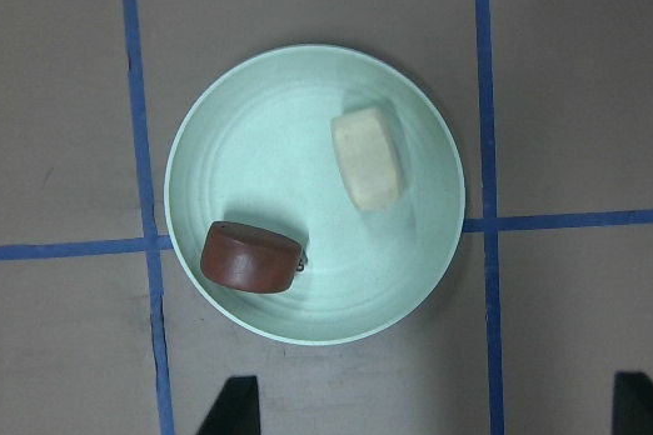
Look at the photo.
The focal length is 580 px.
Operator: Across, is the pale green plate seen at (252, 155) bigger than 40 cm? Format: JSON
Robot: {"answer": false}
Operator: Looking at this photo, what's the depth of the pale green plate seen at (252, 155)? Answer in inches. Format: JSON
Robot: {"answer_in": 15.9}
